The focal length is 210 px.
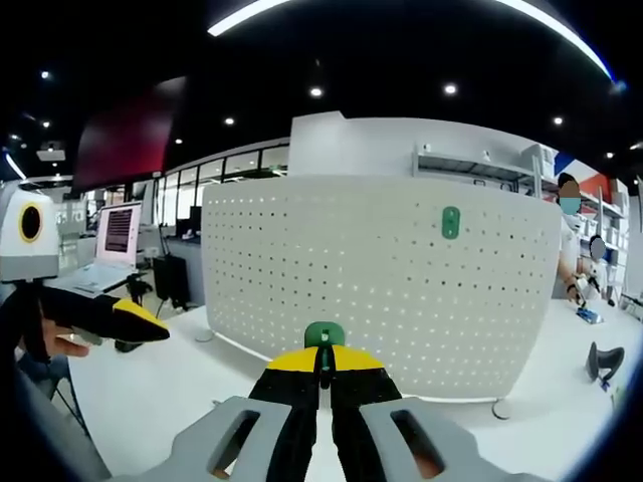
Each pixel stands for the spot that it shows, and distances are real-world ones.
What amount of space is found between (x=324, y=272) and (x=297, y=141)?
2.865 metres

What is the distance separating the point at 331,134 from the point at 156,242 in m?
4.125

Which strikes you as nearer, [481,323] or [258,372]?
[481,323]

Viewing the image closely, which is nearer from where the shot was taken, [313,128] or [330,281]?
[330,281]

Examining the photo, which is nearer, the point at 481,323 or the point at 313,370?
the point at 313,370

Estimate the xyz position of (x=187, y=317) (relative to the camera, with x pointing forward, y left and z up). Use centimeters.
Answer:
(52.2, 41.7, -21.0)

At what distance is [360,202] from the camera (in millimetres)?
299

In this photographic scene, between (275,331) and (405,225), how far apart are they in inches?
11.98

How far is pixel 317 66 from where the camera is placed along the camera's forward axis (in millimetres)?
1894

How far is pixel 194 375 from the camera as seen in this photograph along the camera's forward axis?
306 millimetres

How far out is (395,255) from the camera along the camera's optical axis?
0.289m

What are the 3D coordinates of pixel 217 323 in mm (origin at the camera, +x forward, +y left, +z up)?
(458, 268, -188)

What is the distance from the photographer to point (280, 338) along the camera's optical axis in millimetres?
383

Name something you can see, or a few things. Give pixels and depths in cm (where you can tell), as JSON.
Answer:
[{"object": "monitor", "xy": [119, 229]}, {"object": "white perforated mounting plate", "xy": [403, 290], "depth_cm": 28.9}, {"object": "table", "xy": [162, 402]}]

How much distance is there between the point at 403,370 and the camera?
0.979ft

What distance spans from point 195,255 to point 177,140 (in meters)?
3.189

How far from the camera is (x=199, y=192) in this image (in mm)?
4463

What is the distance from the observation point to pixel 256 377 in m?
0.346
